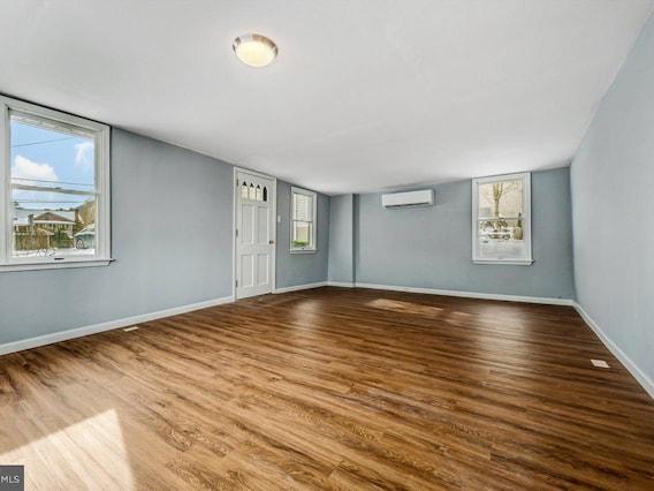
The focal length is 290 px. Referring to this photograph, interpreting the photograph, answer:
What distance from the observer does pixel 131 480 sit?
3.82 feet

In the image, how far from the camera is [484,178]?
5.73 meters

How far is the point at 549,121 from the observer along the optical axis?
3328mm

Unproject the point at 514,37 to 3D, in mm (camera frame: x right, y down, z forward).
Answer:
(1258, -1408, 2011)

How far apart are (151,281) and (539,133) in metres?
5.27

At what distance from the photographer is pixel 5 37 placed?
1831mm

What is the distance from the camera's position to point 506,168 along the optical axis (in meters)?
5.18

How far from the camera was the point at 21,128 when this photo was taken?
104 inches

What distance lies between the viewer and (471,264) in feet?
19.3

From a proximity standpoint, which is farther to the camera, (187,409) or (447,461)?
(187,409)

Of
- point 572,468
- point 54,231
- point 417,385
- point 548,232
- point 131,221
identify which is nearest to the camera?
point 572,468

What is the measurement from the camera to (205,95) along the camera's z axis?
2.64 metres

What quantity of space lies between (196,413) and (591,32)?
139 inches

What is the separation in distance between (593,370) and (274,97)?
3.61 m

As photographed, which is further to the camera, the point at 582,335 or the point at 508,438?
the point at 582,335

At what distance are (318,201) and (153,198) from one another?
4.11 metres

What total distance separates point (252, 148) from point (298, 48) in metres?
2.25

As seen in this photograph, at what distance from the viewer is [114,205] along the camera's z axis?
330cm

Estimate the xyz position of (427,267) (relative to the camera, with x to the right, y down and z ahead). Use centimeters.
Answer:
(216, 49, 634)

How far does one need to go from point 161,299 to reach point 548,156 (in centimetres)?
603

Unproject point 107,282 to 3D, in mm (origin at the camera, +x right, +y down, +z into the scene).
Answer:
(-2598, 443, 3245)

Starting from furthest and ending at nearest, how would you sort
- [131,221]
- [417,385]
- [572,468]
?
[131,221] > [417,385] > [572,468]

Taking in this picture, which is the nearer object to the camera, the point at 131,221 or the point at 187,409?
the point at 187,409
